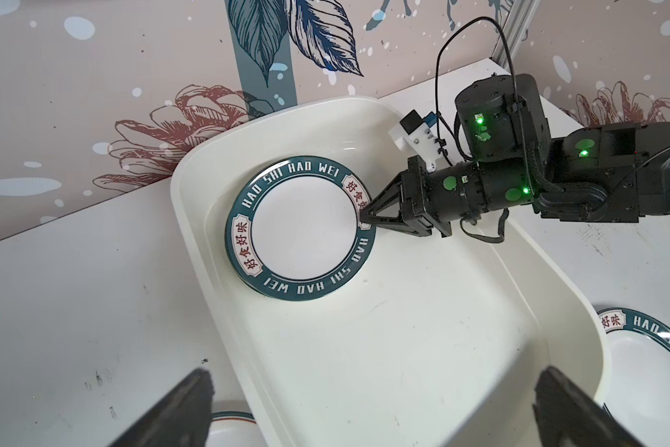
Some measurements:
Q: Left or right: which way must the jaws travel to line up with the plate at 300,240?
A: left
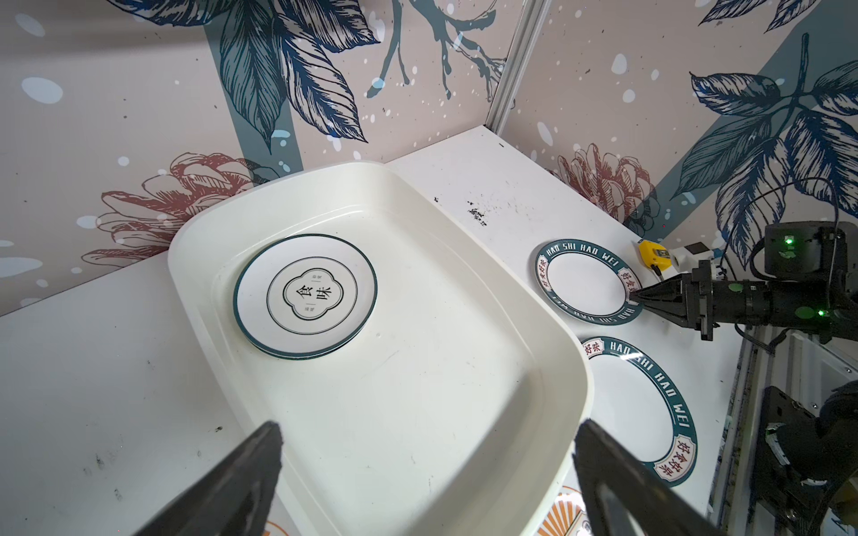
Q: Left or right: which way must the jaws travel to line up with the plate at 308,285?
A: left
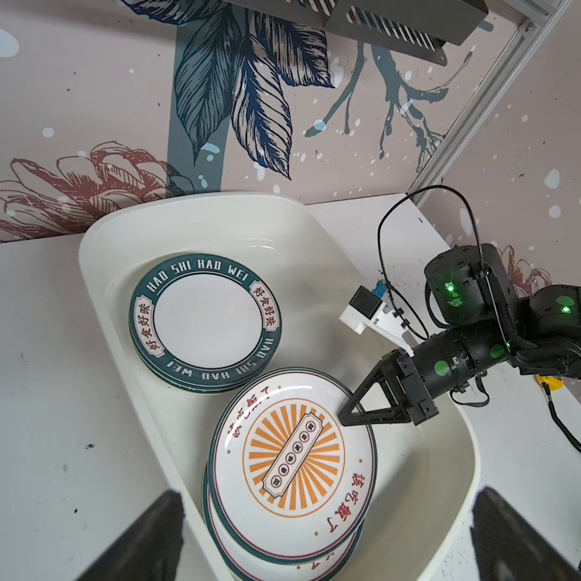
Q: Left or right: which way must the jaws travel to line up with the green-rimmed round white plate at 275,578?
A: left
